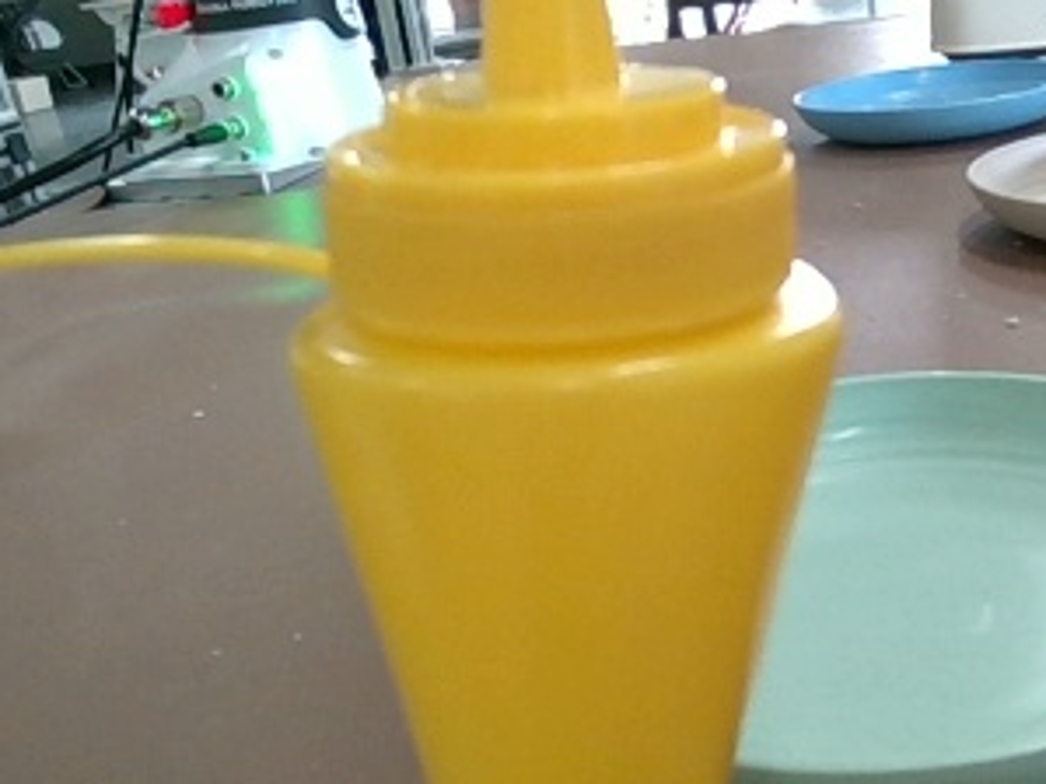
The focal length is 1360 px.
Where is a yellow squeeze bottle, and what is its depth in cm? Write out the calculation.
Location: (568, 355)
Edge pixels: (315, 432), (784, 528)
Size in pixels = √((784 − 315)² + (528 − 432)²) = 479 px
True size ≈ 3.5 cm
Distance from the camera = focal length × true size ÷ size in pixels = 1360 × 3.5 ÷ 479 = 9.9 cm
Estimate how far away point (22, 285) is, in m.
0.804
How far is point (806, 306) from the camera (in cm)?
10.1
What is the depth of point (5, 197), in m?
0.987
